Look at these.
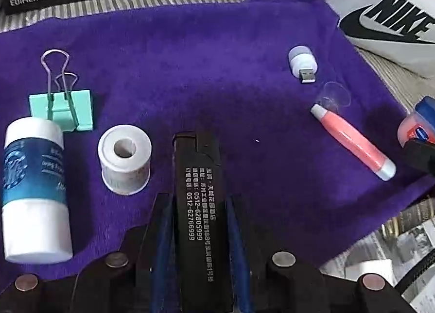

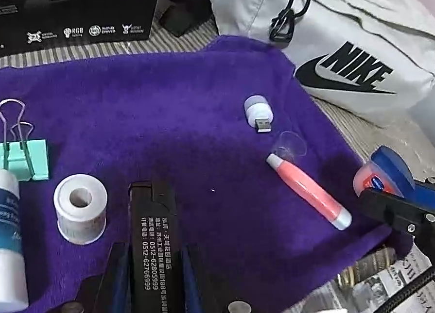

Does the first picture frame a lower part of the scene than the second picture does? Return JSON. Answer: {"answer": "yes"}
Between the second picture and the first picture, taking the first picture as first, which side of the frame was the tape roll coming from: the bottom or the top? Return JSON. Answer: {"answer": "the top"}
